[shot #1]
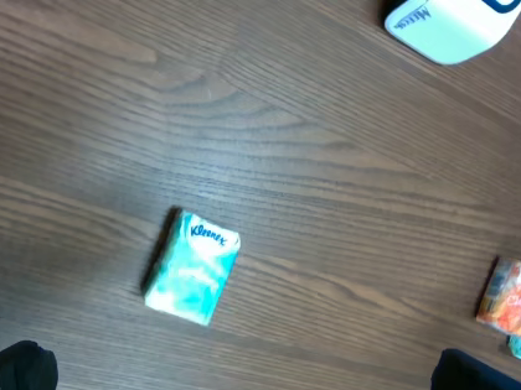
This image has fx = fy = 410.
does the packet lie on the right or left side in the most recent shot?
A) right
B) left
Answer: A)
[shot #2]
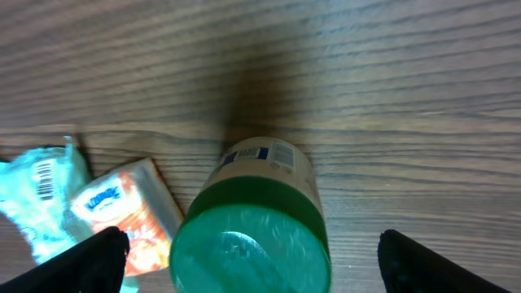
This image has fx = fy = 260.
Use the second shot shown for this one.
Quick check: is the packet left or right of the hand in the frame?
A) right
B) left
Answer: B)
